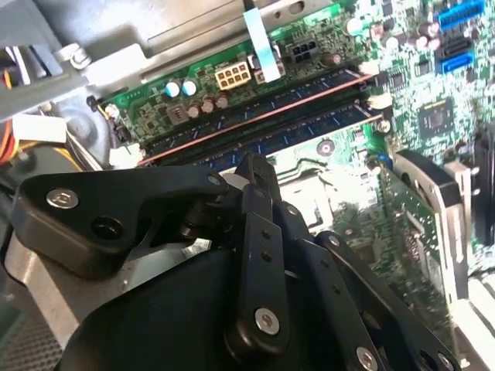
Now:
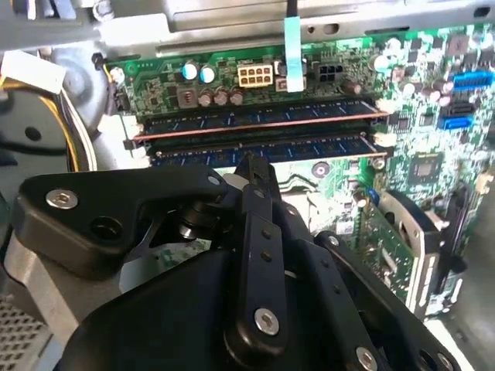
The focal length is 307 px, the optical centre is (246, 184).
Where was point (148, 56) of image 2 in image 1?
[135, 85]
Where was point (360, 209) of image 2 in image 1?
[378, 176]
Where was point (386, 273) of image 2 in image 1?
[416, 235]
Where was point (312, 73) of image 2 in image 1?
[289, 57]
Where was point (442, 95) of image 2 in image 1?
[429, 39]
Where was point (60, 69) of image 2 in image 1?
[62, 121]
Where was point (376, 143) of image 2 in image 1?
[371, 107]
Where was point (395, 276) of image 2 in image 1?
[424, 237]
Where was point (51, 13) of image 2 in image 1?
[44, 74]
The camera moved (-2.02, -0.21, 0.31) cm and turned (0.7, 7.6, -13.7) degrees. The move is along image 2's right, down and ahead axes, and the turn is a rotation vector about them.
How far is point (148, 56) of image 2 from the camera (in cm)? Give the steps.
In image 1: (135, 85)
Lens distortion: small
Corrected for the turn = (135, 85) rotated by (-0.7, -7.6, 13.7) degrees = (116, 54)
Parallax in x = 116 − 148 = -32 px
Pixels from centre = 116 − 246 = -130 px
Depth = (focal length × move right − pixels from centre × move ahead) ÷ parallax = (307 × (-2.02) − (-130) × 0.31) ÷ (-32) = (-620.14 − (-40.3)) ÷ (-32) = -579.84 ÷ (-32) = 18.1 cm
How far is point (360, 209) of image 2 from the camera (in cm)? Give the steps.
In image 1: (378, 176)
Lens distortion: small
Corrected for the turn = (378, 176) rotated by (-0.7, -7.6, 13.7) degrees = (330, 205)
Parallax in x = 330 − 360 = -30 px
Pixels from centre = 330 − 246 = 84 px
Depth = (focal length × move right − pixels from centre × move ahead) ÷ parallax = (307 × (-2.02) − 84 × 0.31) ÷ (-30) = (-620.14 − 26.04) ÷ (-30) = -646.18 ÷ (-30) = 21.5 cm
